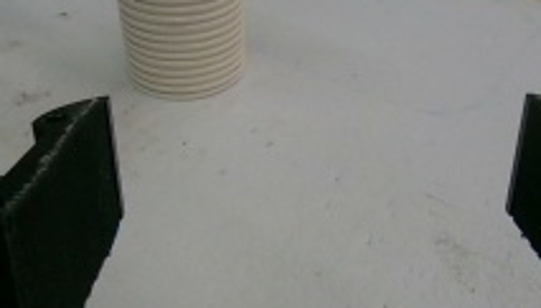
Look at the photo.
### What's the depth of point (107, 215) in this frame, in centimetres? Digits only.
10.8

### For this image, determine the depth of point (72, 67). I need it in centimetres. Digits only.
35.1

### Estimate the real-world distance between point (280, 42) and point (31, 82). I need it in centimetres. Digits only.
16.2

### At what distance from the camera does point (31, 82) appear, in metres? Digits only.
0.336

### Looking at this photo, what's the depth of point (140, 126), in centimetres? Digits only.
30.1

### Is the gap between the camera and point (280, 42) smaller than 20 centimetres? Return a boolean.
false

